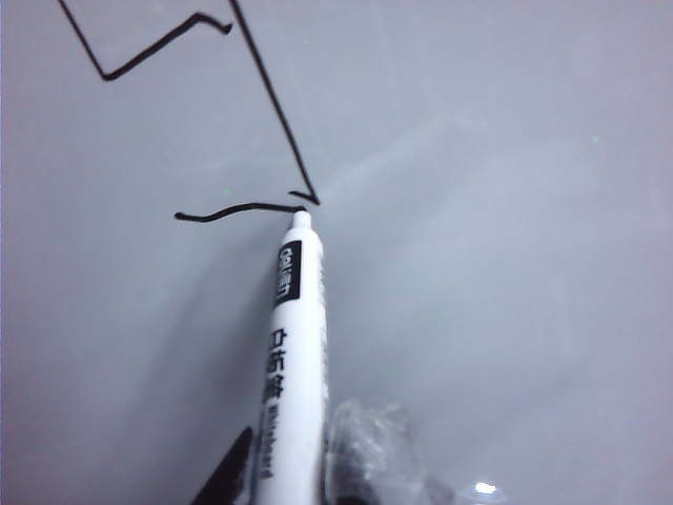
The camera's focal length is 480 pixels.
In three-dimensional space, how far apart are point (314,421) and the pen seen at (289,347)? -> 2.0 cm
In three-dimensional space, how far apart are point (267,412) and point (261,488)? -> 1.7 cm
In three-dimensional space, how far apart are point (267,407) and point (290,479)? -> 1.8 cm
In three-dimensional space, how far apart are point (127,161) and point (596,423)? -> 20.6 cm
